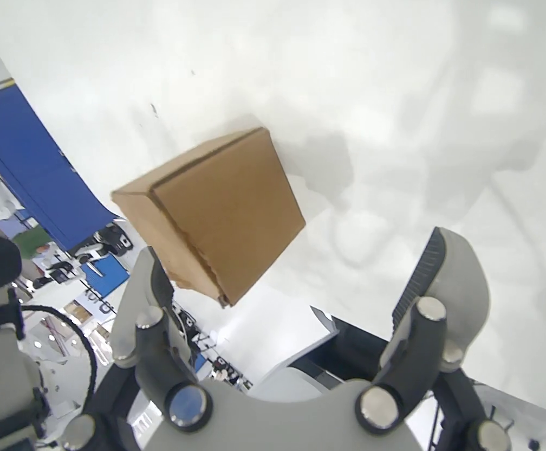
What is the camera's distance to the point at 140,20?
0.567 feet

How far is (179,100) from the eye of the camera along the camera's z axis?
199mm

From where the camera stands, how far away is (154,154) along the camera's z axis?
10.92 inches

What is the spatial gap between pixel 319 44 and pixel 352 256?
0.421 ft

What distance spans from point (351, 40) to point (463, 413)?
0.443ft

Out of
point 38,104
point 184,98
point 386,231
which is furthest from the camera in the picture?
point 38,104

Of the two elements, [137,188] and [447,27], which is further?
[137,188]

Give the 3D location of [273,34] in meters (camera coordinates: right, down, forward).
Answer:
(0.002, -0.091, 0.124)

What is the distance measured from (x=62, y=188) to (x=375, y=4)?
4.465 ft

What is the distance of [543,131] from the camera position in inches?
3.27

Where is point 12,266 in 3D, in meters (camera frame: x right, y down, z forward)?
(-0.165, 0.026, 0.159)

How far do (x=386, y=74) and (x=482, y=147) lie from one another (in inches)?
1.89

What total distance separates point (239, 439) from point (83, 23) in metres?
0.316

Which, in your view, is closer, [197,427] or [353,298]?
[197,427]

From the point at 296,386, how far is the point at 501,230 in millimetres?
493

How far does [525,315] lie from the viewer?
4.97 inches

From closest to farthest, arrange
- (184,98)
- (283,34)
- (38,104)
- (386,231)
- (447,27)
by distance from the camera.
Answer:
(447,27) → (283,34) → (386,231) → (184,98) → (38,104)

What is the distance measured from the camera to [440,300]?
0.251 feet

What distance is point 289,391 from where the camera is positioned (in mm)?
486

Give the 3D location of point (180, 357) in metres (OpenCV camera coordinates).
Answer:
(-0.026, 0.039, 0.075)

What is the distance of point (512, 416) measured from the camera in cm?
100.0

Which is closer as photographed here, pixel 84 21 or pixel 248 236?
pixel 248 236

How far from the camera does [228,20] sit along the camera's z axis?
134mm
